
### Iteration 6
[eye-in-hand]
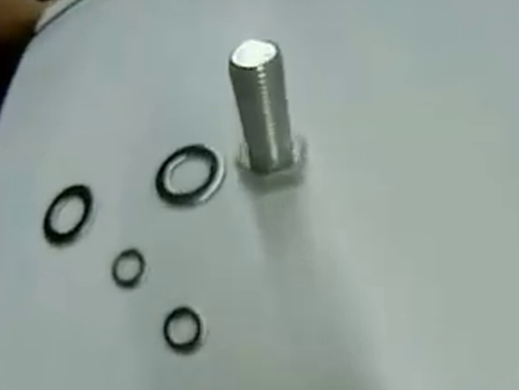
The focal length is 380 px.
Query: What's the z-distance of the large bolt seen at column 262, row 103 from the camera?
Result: 140 millimeters
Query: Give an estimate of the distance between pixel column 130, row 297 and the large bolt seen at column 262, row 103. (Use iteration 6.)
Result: 99 millimeters

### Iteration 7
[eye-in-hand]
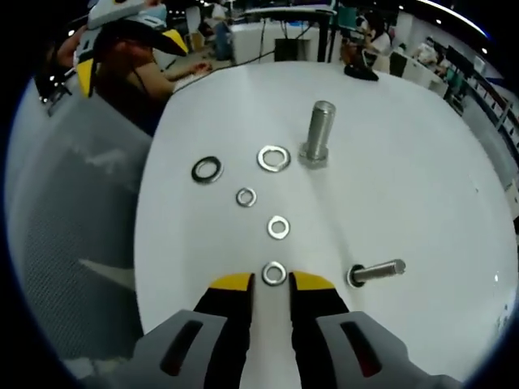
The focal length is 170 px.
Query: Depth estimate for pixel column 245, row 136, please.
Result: 199 millimeters
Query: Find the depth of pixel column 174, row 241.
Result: 139 millimeters
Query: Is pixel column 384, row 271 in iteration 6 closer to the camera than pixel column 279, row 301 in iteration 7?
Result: no
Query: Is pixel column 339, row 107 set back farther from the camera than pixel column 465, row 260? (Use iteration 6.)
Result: yes
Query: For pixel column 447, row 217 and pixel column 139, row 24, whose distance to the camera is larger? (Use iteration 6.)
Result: pixel column 139, row 24
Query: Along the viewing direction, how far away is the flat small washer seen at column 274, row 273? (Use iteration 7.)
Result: 125 millimeters
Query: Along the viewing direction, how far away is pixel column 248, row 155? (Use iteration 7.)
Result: 183 millimeters
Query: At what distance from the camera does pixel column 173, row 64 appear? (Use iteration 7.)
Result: 3056 millimeters
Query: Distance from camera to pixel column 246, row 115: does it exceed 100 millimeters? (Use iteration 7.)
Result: yes
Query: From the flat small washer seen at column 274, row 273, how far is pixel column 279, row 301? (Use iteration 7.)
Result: 23 millimeters
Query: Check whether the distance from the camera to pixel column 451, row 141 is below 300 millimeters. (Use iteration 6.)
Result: yes
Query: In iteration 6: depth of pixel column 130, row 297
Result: 161 millimeters
